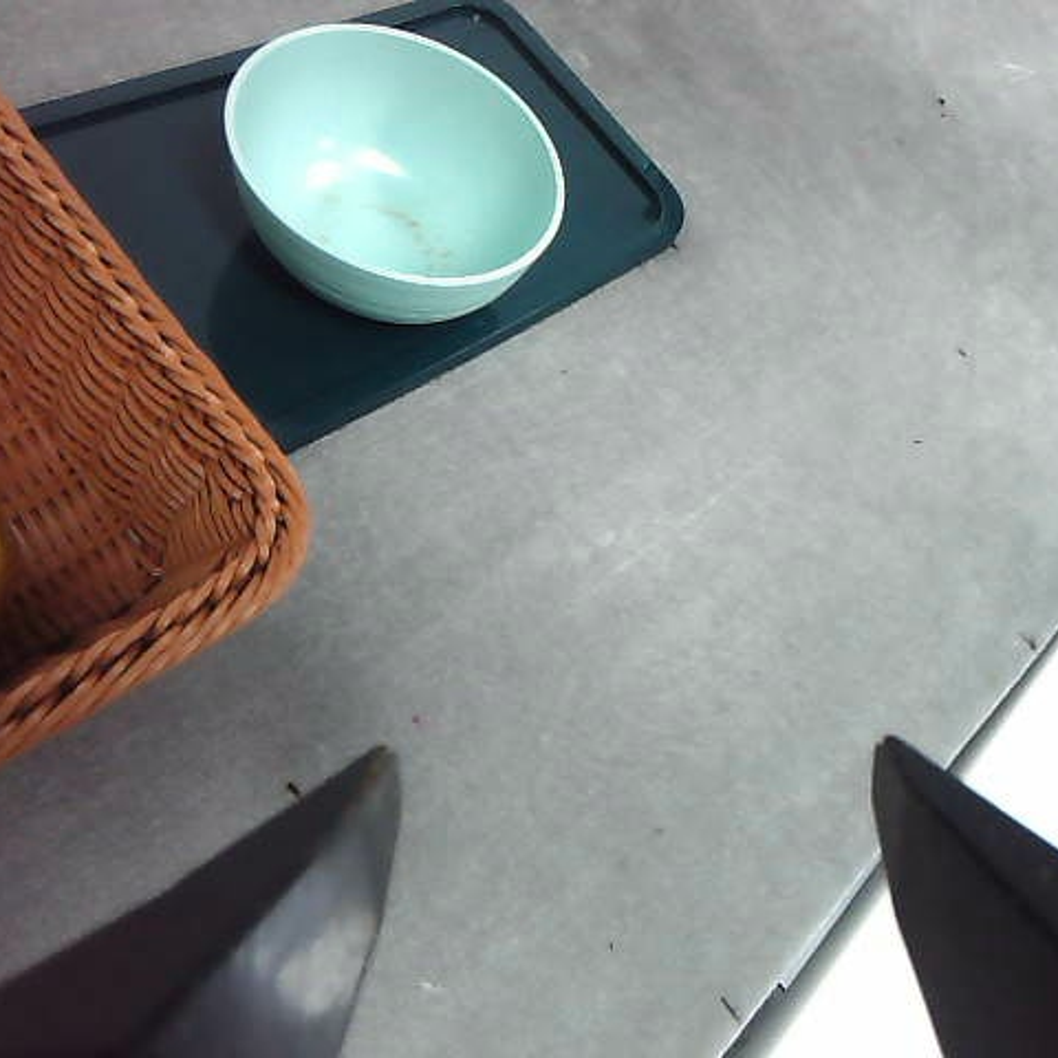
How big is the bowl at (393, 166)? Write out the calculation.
True size ≈ 12.1 cm
Edge pixels: (272, 41), (505, 291)
Apparent size = √((505 - 272)² + (291 - 41)²) = 342 px
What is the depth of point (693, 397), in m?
0.443
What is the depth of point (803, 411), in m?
0.465
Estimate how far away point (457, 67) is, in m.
0.399
